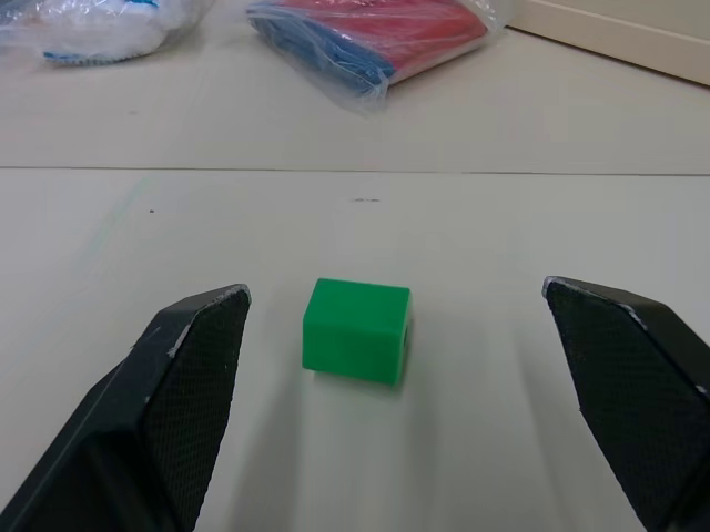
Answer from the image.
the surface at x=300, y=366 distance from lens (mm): 134
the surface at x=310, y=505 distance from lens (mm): 106
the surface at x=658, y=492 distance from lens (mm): 65
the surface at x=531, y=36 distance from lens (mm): 328
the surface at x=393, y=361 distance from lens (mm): 115
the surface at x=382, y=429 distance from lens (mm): 120
